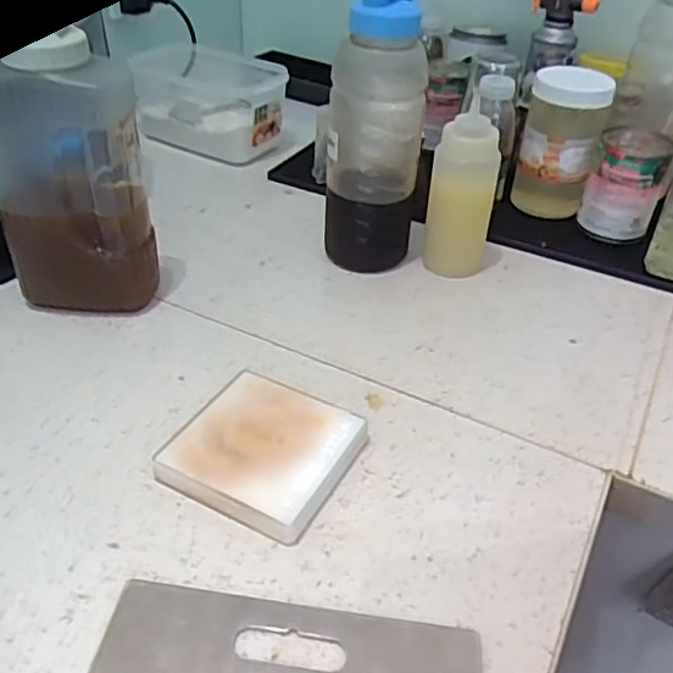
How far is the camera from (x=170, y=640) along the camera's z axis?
0.41 meters

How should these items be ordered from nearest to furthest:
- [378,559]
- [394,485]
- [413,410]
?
[378,559]
[394,485]
[413,410]

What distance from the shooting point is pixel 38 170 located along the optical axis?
563 millimetres

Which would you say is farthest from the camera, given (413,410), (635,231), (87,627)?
(635,231)

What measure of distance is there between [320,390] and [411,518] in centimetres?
15.1

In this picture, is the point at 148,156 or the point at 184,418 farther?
the point at 148,156

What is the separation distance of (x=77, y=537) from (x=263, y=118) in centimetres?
60.8

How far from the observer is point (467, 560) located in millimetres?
471

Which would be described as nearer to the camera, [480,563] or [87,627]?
[87,627]

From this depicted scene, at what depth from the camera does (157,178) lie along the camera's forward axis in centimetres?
87.4

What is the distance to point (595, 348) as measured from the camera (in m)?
0.66

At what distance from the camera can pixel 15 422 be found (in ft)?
1.81

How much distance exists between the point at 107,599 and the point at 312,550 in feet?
0.45

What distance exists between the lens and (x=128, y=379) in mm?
593

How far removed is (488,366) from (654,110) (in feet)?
1.31

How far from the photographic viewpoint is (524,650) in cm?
42.2

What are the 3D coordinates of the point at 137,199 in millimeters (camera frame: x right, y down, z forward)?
(-184, -127, 630)

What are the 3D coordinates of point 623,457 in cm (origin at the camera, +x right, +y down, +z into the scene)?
(23.2, 9.8, 55.1)

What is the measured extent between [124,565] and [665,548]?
43.4 cm

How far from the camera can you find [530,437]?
0.57m

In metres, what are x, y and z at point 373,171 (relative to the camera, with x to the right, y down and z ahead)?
(0.036, -0.162, 0.668)

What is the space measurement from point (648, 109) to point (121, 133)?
1.935 ft

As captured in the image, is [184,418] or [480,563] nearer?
[480,563]
